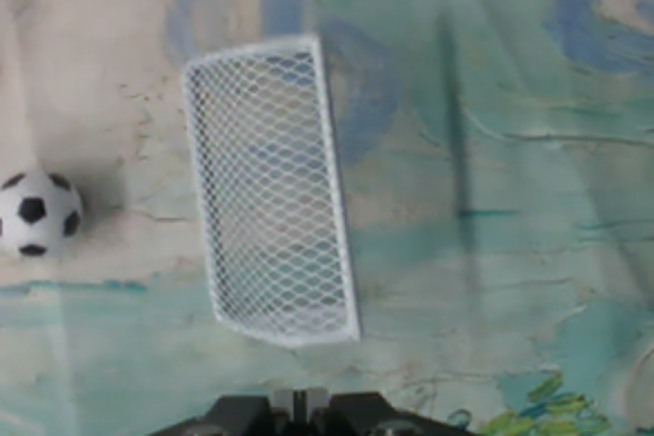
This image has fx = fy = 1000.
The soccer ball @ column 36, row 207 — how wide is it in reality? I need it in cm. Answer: 3.3 cm
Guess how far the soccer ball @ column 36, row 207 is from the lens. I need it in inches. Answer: 15.3 in
